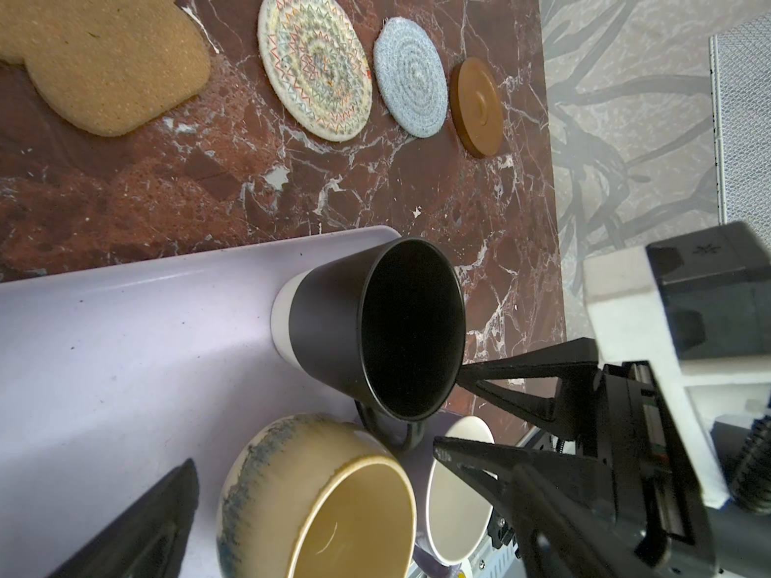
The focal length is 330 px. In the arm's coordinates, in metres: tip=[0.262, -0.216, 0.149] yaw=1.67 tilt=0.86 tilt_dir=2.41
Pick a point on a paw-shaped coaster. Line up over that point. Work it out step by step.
Paw-shaped coaster: at (115, 58)
Spot straight below the gripper: (196, 400)
Offset right in the image ≈ -0.047 m
Offset up in the image ≈ 0.170 m
Image right, in the arm's axes = (cos(yaw), sin(yaw)) = (cos(1.67), sin(1.67)) = (-0.099, 0.995)
Image up, in the arm's axes = (-sin(yaw), cos(yaw)) = (-0.995, -0.099)
Move = offset right × image right + offset up × image up = -0.047 × (-0.099, 0.995) + 0.170 × (-0.995, -0.099) = (-0.164, -0.064) m
Target = tip + move = (0.262, -0.216) + (-0.164, -0.064) = (0.098, -0.280) m
Distance to move = √((-0.164)² + (-0.064)²) = 0.176 m
Lined up before the move (within 0.02 m)? 0.176 ≥ 0.02, so no
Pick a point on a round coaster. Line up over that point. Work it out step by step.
Round coaster: at (309, 44)
Spot straight below the gripper: (196, 400)
Offset right in the image ≈ 0.070 m
Offset up in the image ≈ 0.237 m
Image right, in the arm's axes = (cos(yaw), sin(yaw)) = (cos(1.67), sin(1.67)) = (-0.099, 0.995)
Image up, in the arm's axes = (-sin(yaw), cos(yaw)) = (-0.995, -0.099)
Move = offset right × image right + offset up × image up = 0.070 × (-0.099, 0.995) + 0.237 × (-0.995, -0.099) = (-0.243, 0.046) m
Target = tip + move = (0.262, -0.216) + (-0.243, 0.046) = (0.019, -0.170) m
Distance to move = √((-0.243)² + 0.046²) = 0.247 m
Lined up before the move (within 0.02 m)? 0.247 ≥ 0.02, so no
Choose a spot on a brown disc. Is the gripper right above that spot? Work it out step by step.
Brown disc: at (473, 95)
Spot straight below the gripper: (196, 400)
Offset right in the image ≈ 0.303 m
Offset up in the image ≈ 0.296 m
Image right, in the arm's axes = (cos(yaw), sin(yaw)) = (cos(1.67), sin(1.67)) = (-0.099, 0.995)
Image up, in the arm's axes = (-sin(yaw), cos(yaw)) = (-0.995, -0.099)
Move = offset right × image right + offset up × image up = 0.303 × (-0.099, 0.995) + 0.296 × (-0.995, -0.099) = (-0.325, 0.272) m
Target = tip + move = (0.262, -0.216) + (-0.325, 0.272) = (-0.063, 0.056) m
Distance to move = √((-0.325)² + 0.272²) = 0.424 m
Lined up (within 0.02 m)? 0.424 ≥ 0.02, so no
